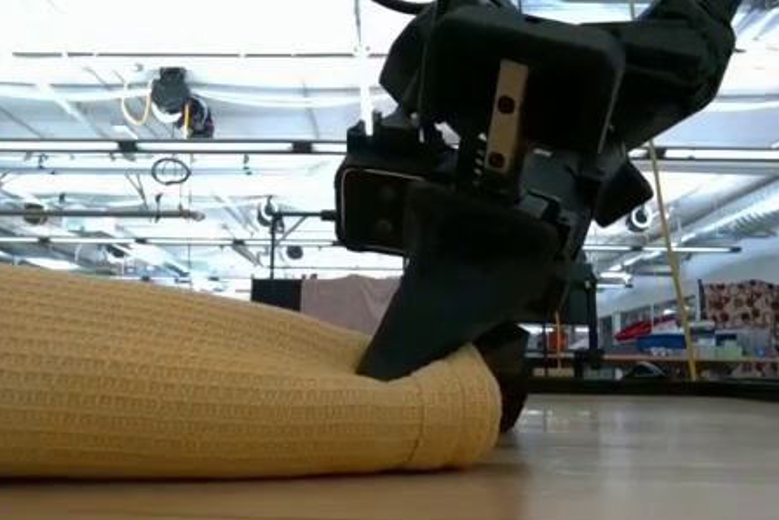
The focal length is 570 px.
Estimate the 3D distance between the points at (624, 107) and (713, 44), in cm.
5.5
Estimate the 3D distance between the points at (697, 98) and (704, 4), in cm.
6.3
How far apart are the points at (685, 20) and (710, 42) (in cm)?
1.7
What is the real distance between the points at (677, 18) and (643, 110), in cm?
5.2
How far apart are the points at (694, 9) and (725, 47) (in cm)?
2.6
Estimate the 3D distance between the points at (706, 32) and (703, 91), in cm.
3.3
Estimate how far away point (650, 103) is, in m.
0.287
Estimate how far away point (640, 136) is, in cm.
30.8
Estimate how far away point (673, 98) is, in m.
0.287
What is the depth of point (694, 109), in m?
0.285
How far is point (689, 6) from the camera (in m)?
0.292
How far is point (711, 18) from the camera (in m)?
0.298
